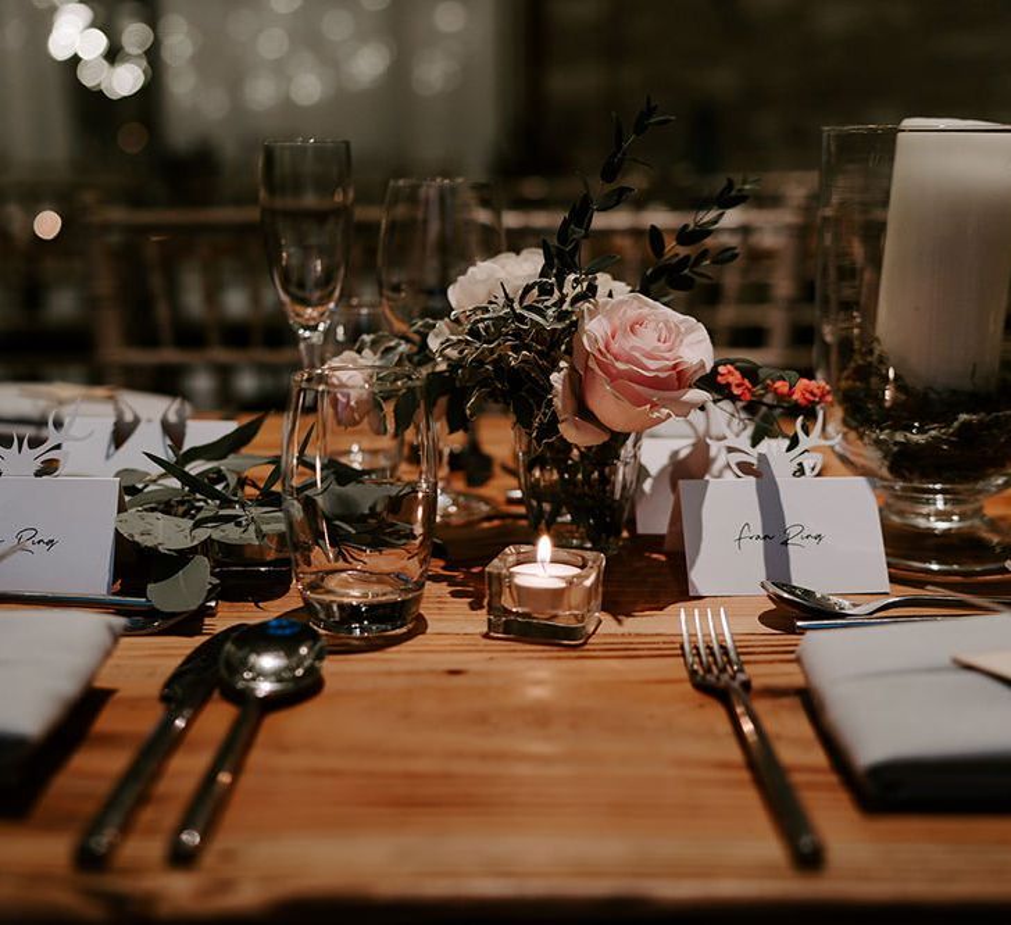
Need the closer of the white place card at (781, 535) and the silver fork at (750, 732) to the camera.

the silver fork

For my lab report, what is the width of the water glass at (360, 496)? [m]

0.069 m

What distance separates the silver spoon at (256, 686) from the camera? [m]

0.695 m

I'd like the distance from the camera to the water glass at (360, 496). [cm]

76.2 cm

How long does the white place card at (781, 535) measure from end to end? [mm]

99 mm

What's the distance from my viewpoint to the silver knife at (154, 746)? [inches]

25.4 in

